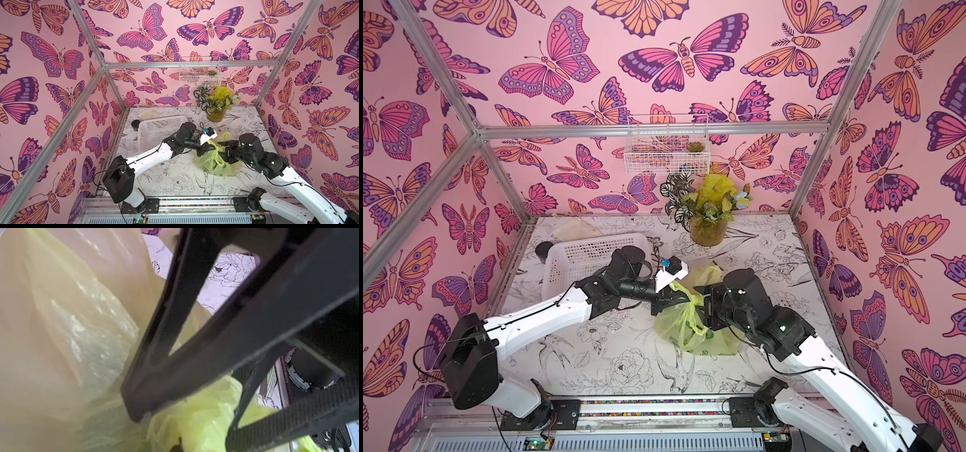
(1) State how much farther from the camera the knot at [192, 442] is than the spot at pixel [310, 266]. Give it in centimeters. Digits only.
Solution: 4.1
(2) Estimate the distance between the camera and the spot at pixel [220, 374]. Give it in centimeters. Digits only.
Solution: 7.5
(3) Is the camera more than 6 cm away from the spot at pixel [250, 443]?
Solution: yes
